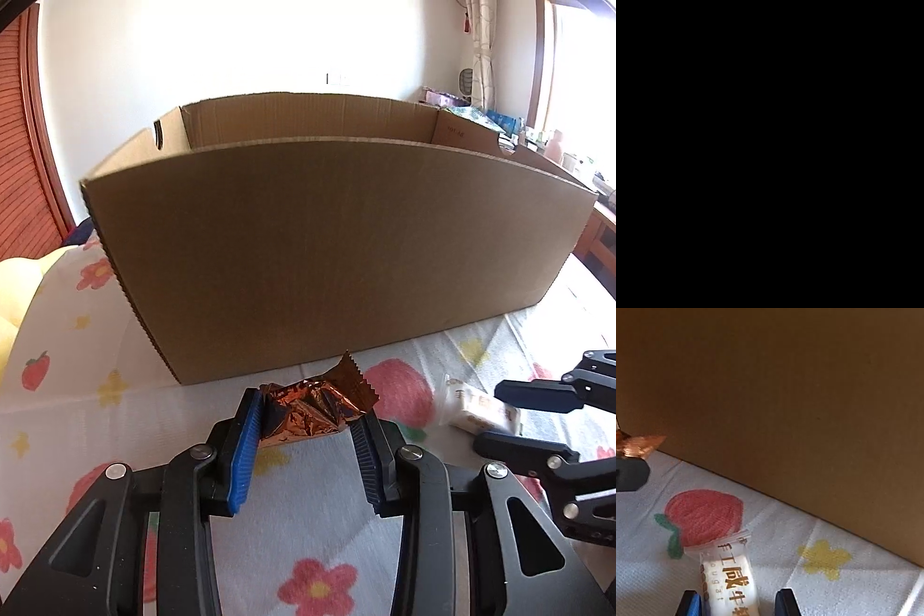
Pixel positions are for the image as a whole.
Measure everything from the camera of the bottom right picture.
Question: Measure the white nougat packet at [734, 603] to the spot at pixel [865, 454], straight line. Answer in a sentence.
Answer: Measured in 3D, the distance from the white nougat packet at [734, 603] to the spot at pixel [865, 454] is 8 cm.

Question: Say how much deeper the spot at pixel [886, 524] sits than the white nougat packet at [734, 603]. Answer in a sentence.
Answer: The spot at pixel [886, 524] is farther from the camera than the white nougat packet at [734, 603] by 3 cm.

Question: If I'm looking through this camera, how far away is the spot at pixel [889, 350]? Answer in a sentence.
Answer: The distance between the lens and the spot at pixel [889, 350] is 9 cm.

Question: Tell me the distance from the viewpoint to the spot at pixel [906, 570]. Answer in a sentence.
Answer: Along the camera's viewing axis, the spot at pixel [906, 570] is 13 cm out.

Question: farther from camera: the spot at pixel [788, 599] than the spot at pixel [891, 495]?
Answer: No

